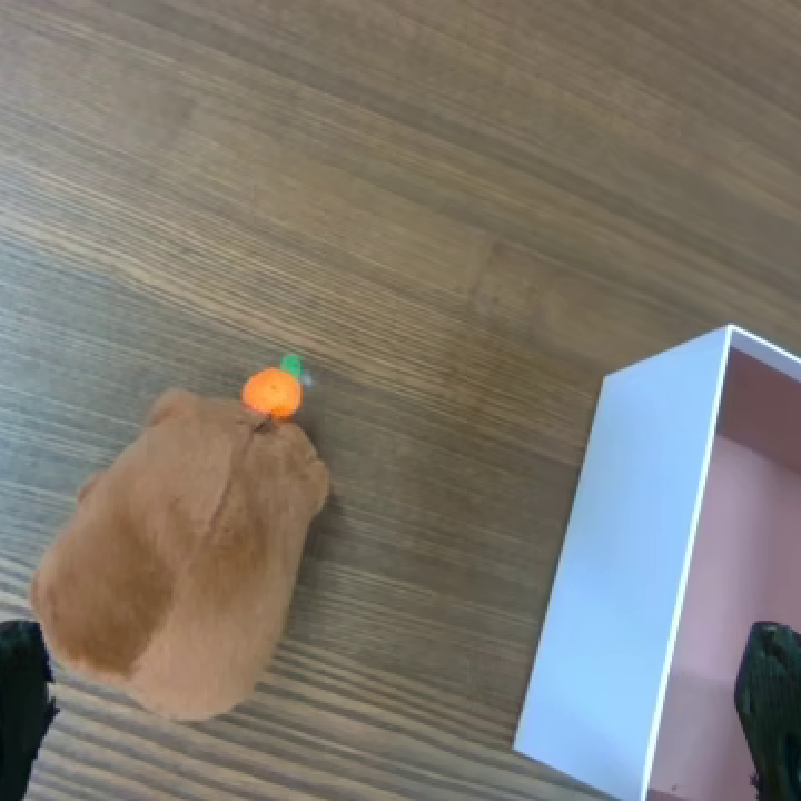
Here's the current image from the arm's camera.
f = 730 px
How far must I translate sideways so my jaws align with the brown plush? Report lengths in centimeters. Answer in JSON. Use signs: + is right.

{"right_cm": -7.1}

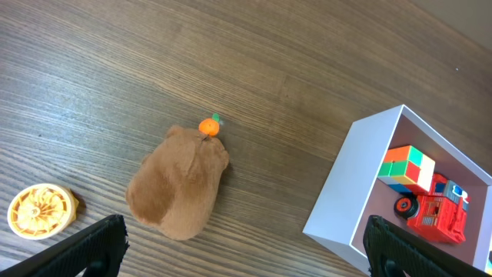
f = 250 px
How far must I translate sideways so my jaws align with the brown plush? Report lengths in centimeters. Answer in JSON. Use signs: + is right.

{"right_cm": -6.5}

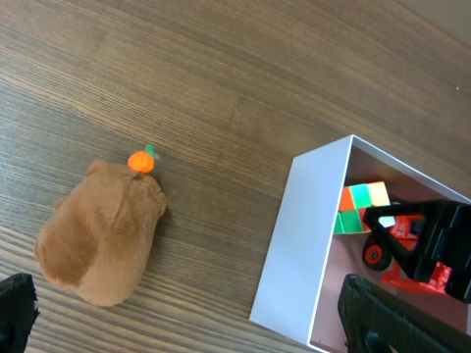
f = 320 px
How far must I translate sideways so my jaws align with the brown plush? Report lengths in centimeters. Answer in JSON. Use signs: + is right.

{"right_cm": -6.5}

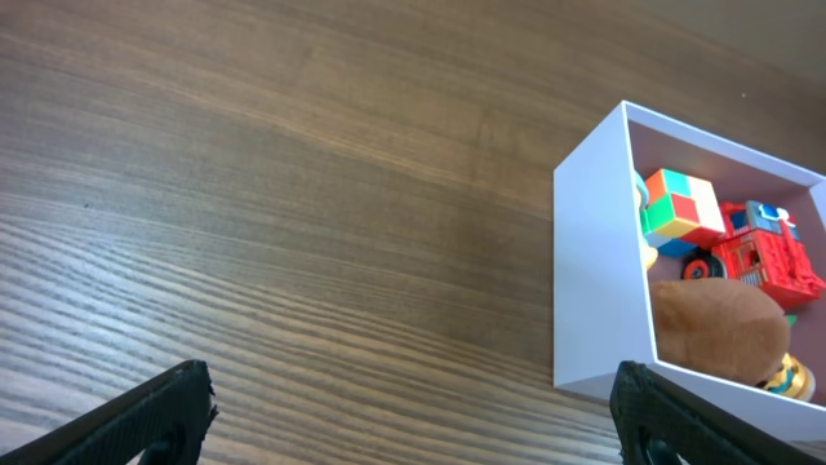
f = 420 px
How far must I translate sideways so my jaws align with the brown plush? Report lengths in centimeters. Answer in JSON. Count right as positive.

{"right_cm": 19.2}

